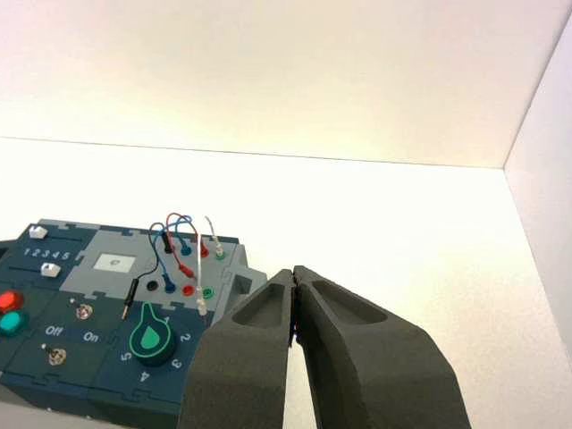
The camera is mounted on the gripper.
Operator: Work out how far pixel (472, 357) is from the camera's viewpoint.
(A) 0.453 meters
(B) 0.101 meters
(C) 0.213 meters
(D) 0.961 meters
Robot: A
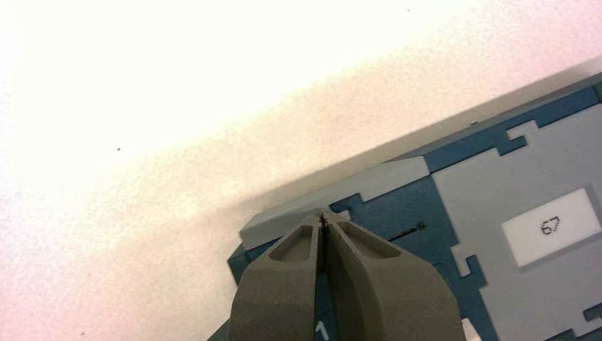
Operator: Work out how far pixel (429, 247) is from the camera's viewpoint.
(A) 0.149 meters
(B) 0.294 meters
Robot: A
